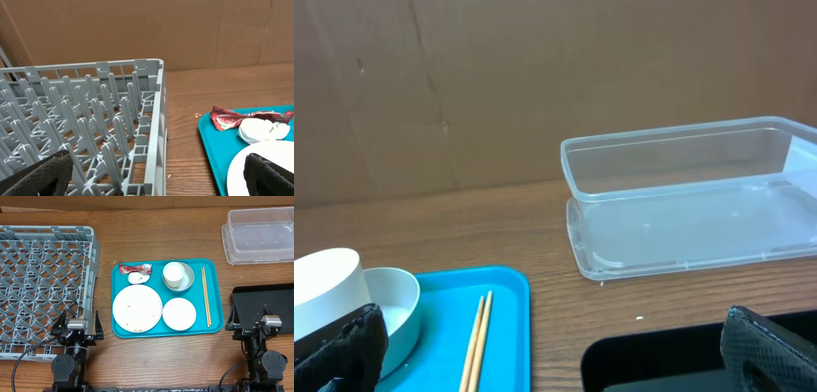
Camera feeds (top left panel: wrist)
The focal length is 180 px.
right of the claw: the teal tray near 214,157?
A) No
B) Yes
B)
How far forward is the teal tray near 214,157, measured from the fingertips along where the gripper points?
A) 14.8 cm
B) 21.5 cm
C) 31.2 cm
A)
